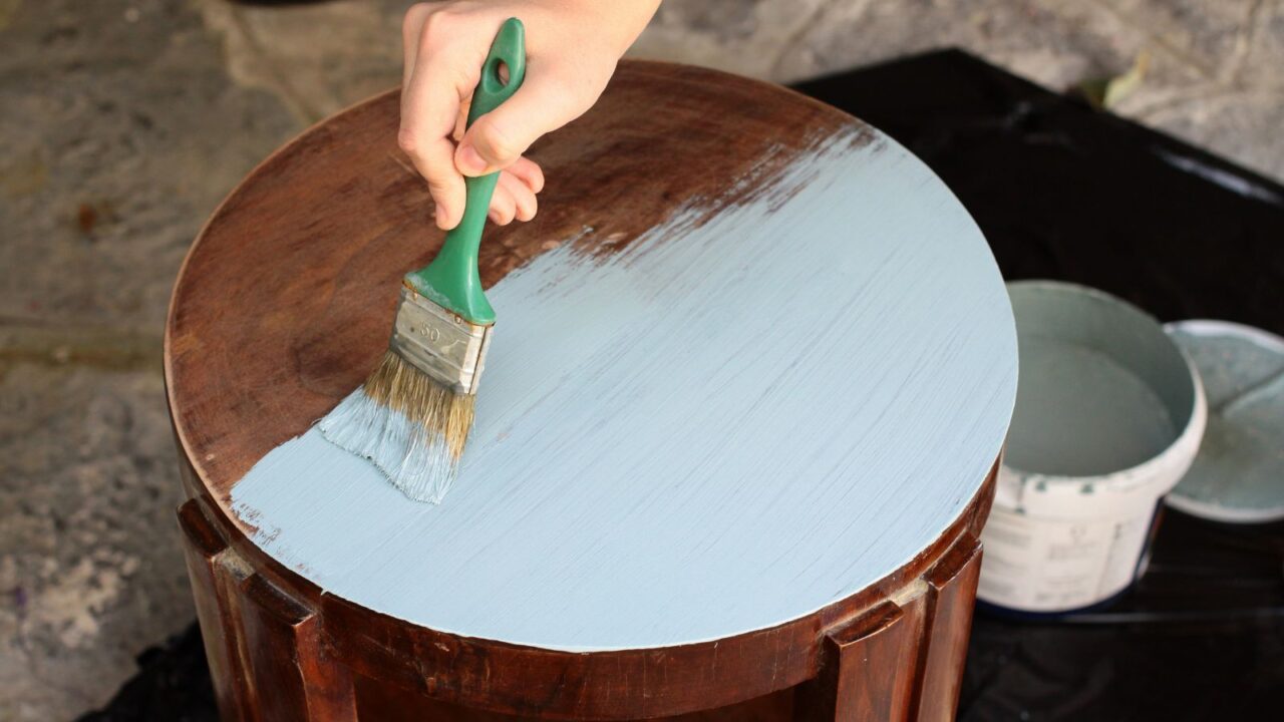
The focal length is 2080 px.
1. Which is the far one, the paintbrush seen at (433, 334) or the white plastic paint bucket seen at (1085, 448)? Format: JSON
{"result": "white plastic paint bucket"}
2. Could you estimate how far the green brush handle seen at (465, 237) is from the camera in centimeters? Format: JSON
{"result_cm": 85}
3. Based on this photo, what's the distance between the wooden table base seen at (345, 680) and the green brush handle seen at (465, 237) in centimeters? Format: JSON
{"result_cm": 19}
